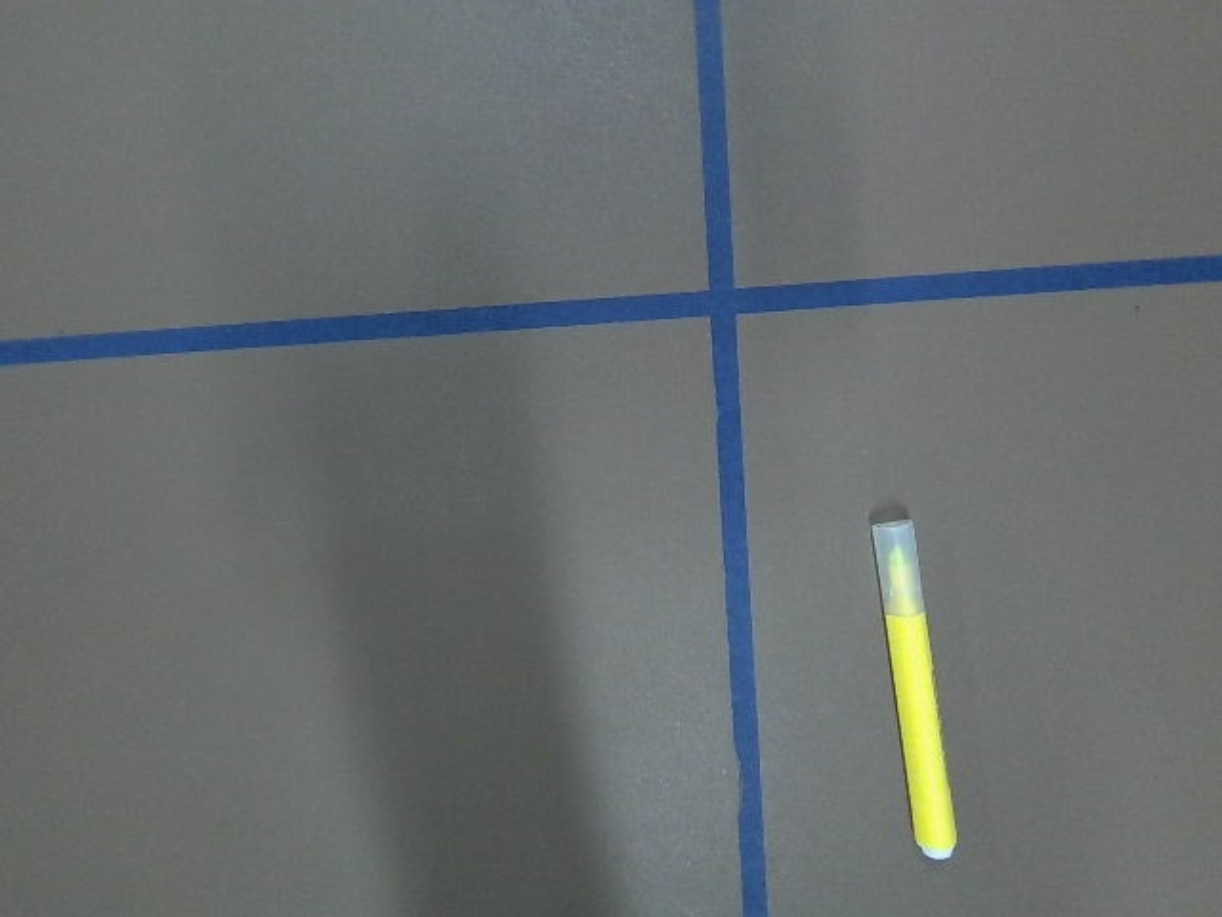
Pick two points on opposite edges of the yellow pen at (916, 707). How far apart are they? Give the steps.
Real size ≈ 13.4 cm
Opposite edges: (891, 521), (938, 858)
Size in the image = √((938 - 891)² + (858 - 521)²) = 340 px
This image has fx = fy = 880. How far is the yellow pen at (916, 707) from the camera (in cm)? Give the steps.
Depth = focal length × real size / size in the image = 880 × 13.4 / 340 = 34.7 cm
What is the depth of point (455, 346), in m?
0.354
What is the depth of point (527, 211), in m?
0.350
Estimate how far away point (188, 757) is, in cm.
36.8
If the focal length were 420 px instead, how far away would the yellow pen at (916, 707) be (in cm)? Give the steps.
Depth = focal length × real size / size in the image = 420 × 13.4 / 340 = 16.6 cm
